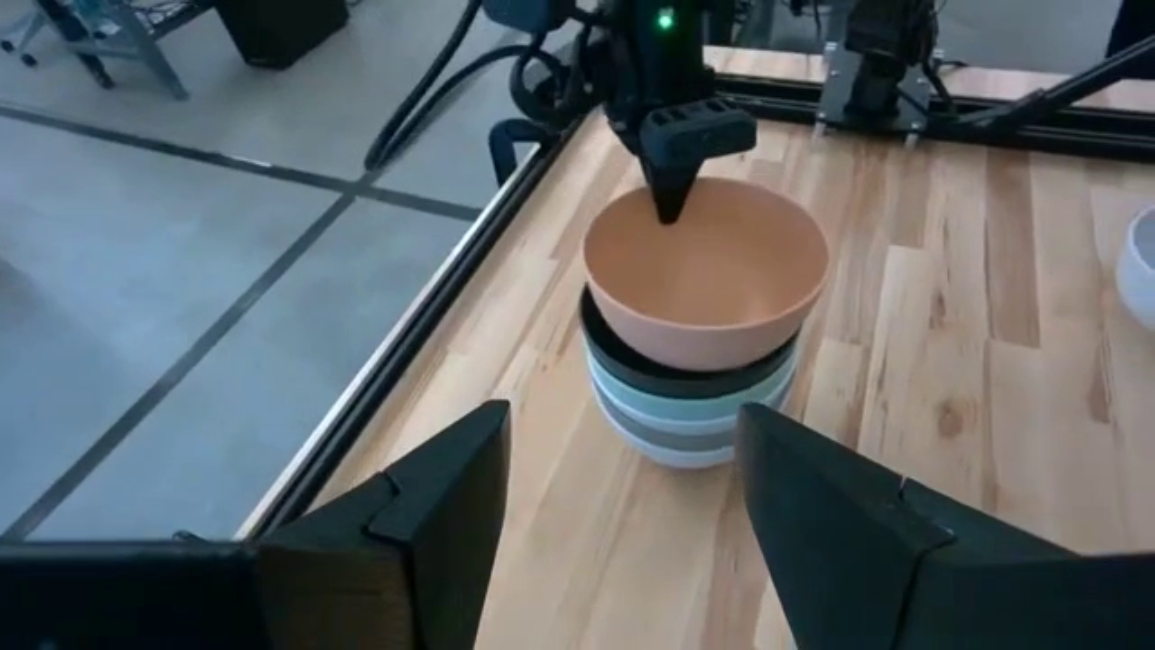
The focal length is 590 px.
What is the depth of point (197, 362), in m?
1.785
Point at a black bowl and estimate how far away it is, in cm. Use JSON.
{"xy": [659, 380], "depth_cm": 35.2}
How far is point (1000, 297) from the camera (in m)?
0.541
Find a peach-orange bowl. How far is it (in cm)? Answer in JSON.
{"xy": [708, 282], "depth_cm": 40.5}
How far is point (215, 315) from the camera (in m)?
1.909
